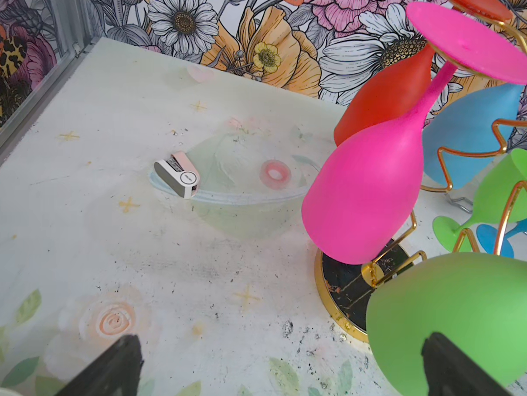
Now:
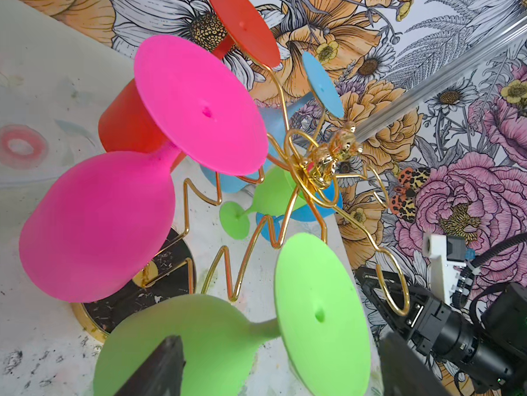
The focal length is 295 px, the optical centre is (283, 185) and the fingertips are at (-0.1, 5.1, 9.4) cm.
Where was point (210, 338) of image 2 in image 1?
[498, 285]
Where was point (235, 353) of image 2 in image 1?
out of view
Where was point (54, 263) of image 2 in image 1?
[332, 221]
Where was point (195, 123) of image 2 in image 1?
[464, 51]
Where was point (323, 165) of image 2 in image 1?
out of view
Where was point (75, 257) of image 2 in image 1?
[349, 212]
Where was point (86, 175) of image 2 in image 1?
[349, 150]
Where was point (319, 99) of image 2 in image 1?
out of view
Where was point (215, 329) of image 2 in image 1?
[501, 276]
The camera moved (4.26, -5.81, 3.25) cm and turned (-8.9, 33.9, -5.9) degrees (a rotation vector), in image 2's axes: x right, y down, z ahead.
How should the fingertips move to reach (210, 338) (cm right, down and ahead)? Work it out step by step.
Same point in image 1: (498, 285)
Lens distortion: small
Corrected for the turn = (498, 285) rotated by (8.9, -33.9, 5.9) degrees = (285, 231)
Shift in y = 231 - 338 = -107 px
Pixels from centre = 231 - 185 = 46 px
Depth = (focal length · move down - pixels from centre · move ahead) / shift = (295 · (-5.81) - 46 · 3.25) / (-107) = (-1713.95 - 149.5) / (-107) = -1863.45 / (-107) = 17.4 cm
Right of the camera ≈ -4.3 cm
Down from the camera ≈ 8.5 cm
Offset = (right, down, depth) - fingertips = (-4.3, 8.5, 17.4) - (-0.1, 5.1, 9.4) = (-4.2, 3.4, 8.0) cm
Would closing now pinch that exact spot? no
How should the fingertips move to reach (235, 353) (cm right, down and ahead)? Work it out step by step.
Same point in image 1: out of view, so can't triangulate
Estimated depth ≈ 16.7 cm
Right of the camera ≈ -2.7 cm
Down from the camera ≈ 8.9 cm
Offset = (right, down, depth) - fingertips = (-2.7, 8.9, 16.7) - (-0.1, 5.1, 9.4) = (-2.6, 3.8, 7.3) cm
Would closing now pinch that exact spot? no
